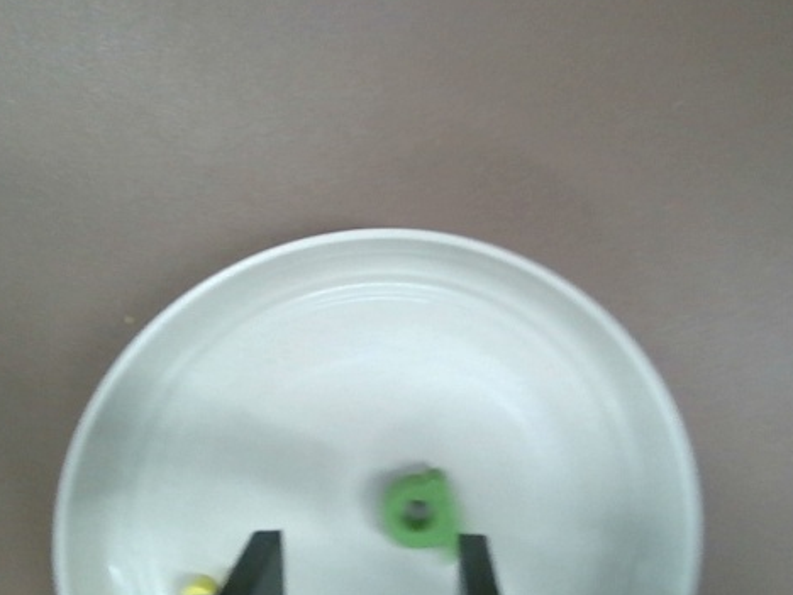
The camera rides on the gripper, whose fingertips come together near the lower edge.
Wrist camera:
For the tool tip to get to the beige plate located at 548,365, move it 5cm right, 4cm up and 5cm forward.
